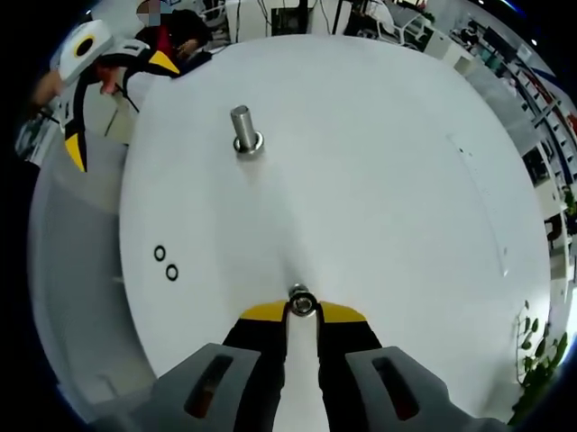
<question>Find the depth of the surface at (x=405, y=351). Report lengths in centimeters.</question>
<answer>The depth of the surface at (x=405, y=351) is 15.1 cm.</answer>
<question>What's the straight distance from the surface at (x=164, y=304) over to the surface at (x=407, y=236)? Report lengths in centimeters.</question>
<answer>The real-world distance between the surface at (x=164, y=304) and the surface at (x=407, y=236) is approximately 28.3 cm.</answer>
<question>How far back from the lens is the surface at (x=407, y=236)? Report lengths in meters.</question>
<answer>The estimated depth of the surface at (x=407, y=236) from the camera is 0.190 m.</answer>
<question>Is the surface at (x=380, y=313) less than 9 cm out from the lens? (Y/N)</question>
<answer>N</answer>
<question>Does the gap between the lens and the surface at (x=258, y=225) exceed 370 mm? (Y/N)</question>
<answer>N</answer>
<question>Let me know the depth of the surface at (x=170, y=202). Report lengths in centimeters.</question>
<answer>The surface at (x=170, y=202) sits 19.4 cm from the camera.</answer>
